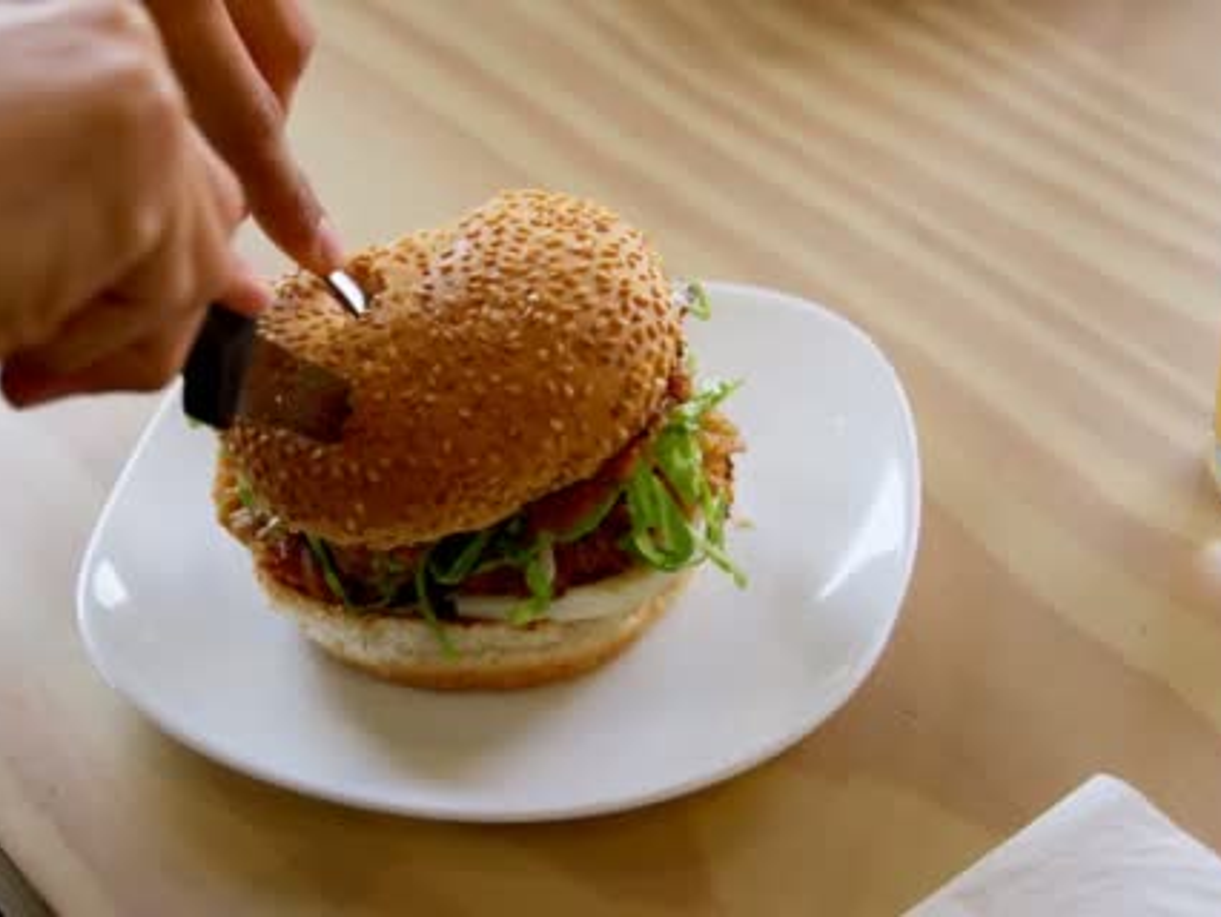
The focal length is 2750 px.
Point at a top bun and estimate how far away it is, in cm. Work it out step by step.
Pixel: (471, 371)
Endpoints: (253, 491), (660, 267)
Apparent span = √((660 − 253)² + (491 − 267)²) = 465 px
True span ≈ 10.9 cm
Distance from the camera = focal length × true span ÷ apparent span = 2750 × 10.9 ÷ 465 = 64.5 cm
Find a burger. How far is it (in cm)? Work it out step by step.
Pixel: (491, 454)
Endpoints: (308, 637), (663, 270)
Apparent span = √((663 − 308)² + (637 − 270)²) = 511 px
True span ≈ 12.2 cm
Distance from the camera = focal length × true span ÷ apparent span = 2750 × 12.2 ÷ 511 = 65.7 cm
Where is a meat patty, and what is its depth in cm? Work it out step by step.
Pixel: (497, 580)
Endpoints: (267, 568), (732, 482)
Apparent span = √((732 − 267)² + (568 − 482)²) = 473 px
True span ≈ 11.5 cm
Distance from the camera = focal length × true span ÷ apparent span = 2750 × 11.5 ÷ 473 = 66.9 cm
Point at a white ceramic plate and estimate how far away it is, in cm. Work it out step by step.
Pixel: (594, 720)
Endpoints: (130, 697), (915, 537)
Apparent span = √((915 − 130)² + (697 − 537)²) = 801 px
True span ≈ 19.4 cm
Distance from the camera = focal length × true span ÷ apparent span = 2750 × 19.4 ÷ 801 = 66.6 cm
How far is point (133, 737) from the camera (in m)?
0.661
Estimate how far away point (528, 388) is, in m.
0.640
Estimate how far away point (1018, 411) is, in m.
0.714
